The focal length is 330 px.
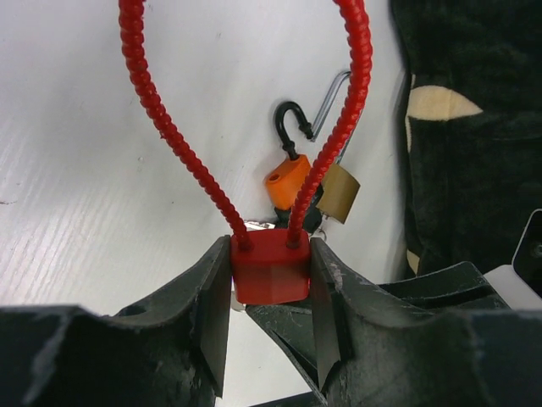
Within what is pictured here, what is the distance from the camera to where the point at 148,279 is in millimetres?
215

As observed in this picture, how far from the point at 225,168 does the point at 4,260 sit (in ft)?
0.436

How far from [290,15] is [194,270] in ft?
0.681

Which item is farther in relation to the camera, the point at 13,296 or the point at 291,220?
the point at 13,296

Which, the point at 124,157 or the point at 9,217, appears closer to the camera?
the point at 9,217

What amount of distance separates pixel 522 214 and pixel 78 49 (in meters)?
0.404

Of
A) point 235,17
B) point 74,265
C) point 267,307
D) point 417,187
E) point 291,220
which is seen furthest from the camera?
point 417,187

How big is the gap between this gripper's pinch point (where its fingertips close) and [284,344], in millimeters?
53

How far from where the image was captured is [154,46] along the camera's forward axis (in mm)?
179

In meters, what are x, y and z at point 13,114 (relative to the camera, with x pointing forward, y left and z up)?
(0.146, 0.118, 0.040)

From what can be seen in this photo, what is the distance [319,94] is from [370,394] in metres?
0.253

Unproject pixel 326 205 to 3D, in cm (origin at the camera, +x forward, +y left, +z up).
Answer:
(30.2, -4.6, -0.2)

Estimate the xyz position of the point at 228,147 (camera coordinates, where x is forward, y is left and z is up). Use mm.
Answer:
(230, 33, 38)

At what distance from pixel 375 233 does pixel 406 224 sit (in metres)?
0.071

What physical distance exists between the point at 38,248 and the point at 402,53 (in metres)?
0.364

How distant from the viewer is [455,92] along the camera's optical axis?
0.325 meters

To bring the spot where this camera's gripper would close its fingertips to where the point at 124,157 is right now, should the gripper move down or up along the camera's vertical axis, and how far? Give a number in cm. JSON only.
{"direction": "up", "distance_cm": 4.5}

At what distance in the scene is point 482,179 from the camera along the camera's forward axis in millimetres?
340

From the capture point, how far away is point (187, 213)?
0.730ft

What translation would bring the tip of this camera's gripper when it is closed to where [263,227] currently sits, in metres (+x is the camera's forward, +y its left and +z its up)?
(0.123, 0.008, -0.001)

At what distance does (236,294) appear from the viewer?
0.139m

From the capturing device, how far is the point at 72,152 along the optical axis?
0.166 m

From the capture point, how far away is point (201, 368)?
0.264ft

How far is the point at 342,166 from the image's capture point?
33.0cm

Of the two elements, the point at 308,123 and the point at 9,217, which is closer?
the point at 9,217

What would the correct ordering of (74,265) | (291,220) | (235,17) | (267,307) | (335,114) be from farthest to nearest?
(335,114) → (235,17) → (74,265) → (267,307) → (291,220)

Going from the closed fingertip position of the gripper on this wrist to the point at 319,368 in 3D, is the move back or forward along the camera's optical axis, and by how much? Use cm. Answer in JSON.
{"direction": "back", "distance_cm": 3.7}
